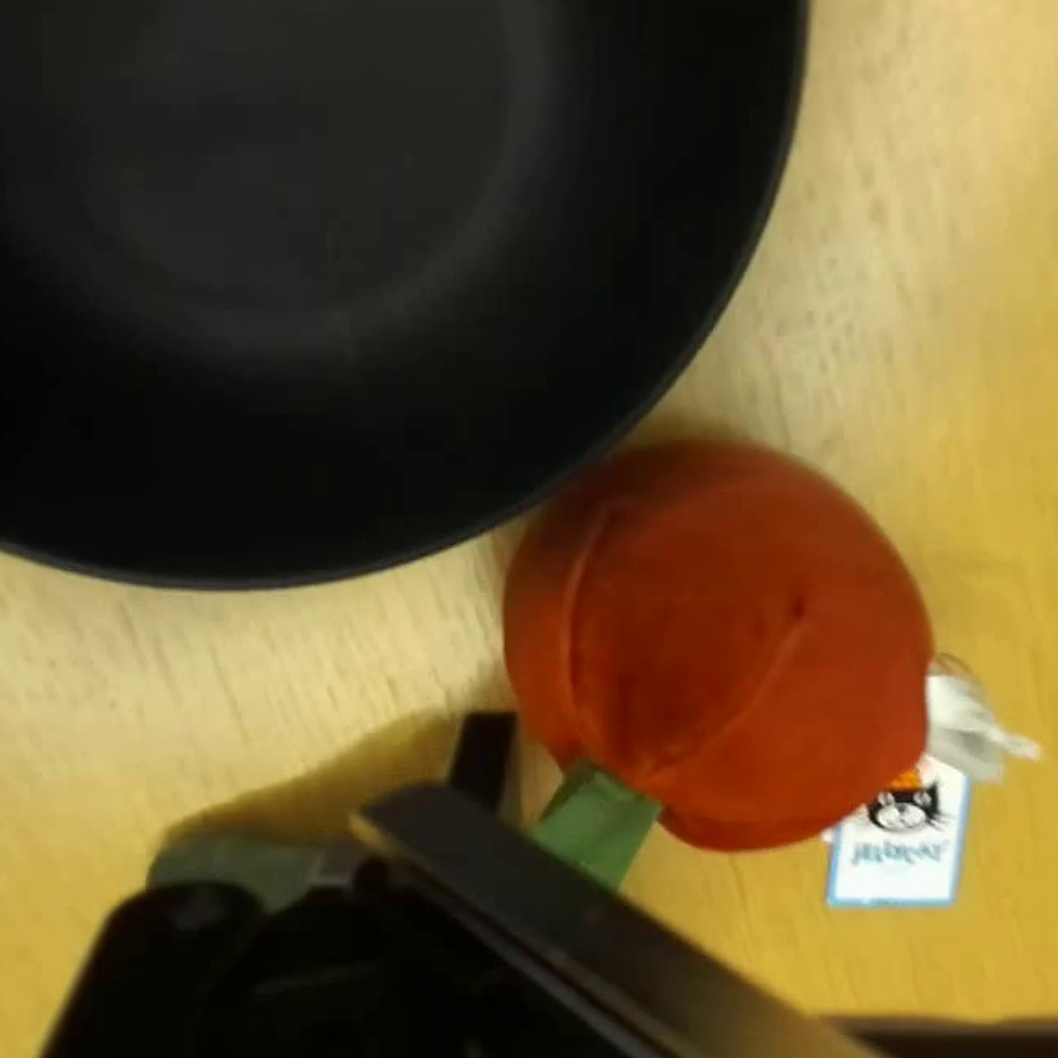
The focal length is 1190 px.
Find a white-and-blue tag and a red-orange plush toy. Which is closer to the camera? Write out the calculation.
White-and-blue tag: at (898, 838), depth ≈ 29.5 cm
Red-orange plush toy: at (719, 641), depth ≈ 20.8 cm
Comparison: 20.8 < 29.5
Closer to the camera: red-orange plush toy
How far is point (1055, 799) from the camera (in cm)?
29.8
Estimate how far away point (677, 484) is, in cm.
21.5
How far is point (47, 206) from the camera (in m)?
0.223
